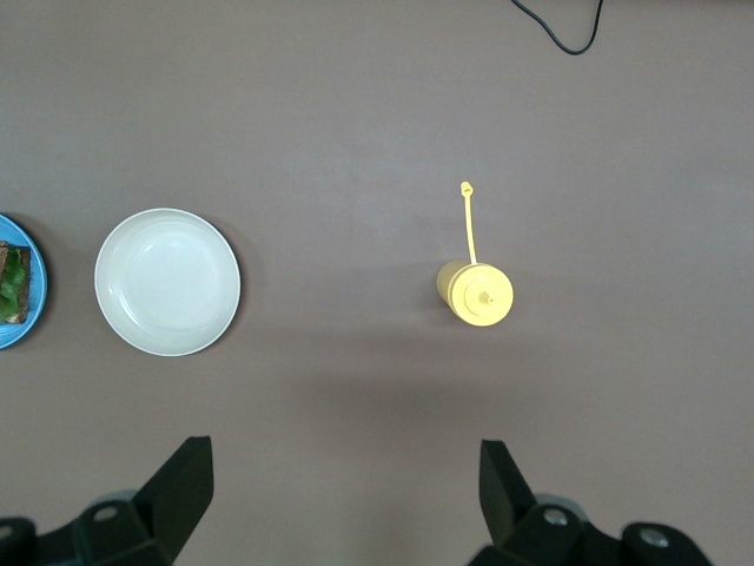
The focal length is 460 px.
the cream-white plate located at (x=166, y=271) est. width (inches) = 8
